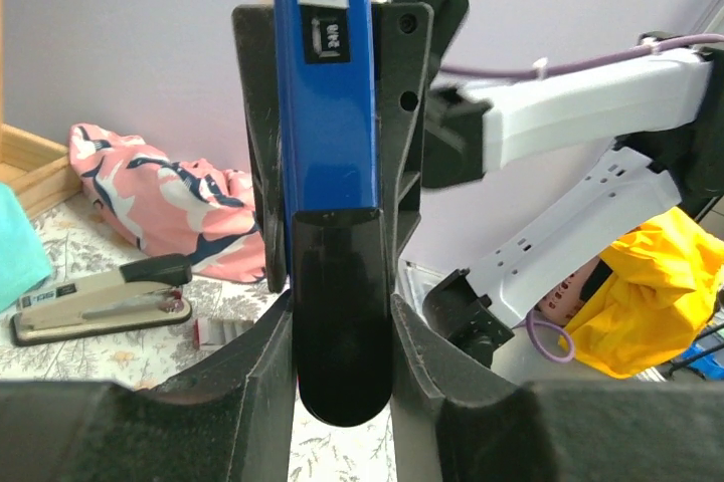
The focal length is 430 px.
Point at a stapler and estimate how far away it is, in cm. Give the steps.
Pixel: (127, 298)
Edges: (17, 313), (179, 288)
Apparent span = sqrt((179 - 17)^2 + (313 - 288)^2) = 164 px
True span ≈ 15.1 cm
Distance = focal length * true span / apparent span = 430 * 15.1 / 164 = 39.6 cm
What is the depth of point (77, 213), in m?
0.540
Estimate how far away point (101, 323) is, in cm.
40.3
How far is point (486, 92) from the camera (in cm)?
32.4
